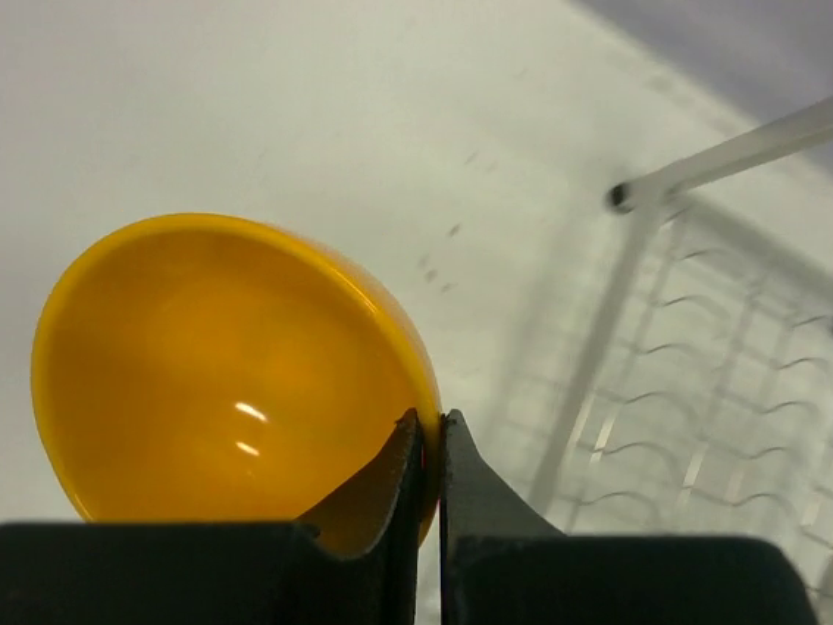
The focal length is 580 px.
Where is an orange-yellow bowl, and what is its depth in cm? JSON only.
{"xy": [225, 368], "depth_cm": 18.4}
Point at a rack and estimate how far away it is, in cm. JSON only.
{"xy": [735, 374], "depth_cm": 43.5}
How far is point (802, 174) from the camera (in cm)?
50.8
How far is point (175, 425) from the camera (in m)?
0.18
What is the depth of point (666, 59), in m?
0.46
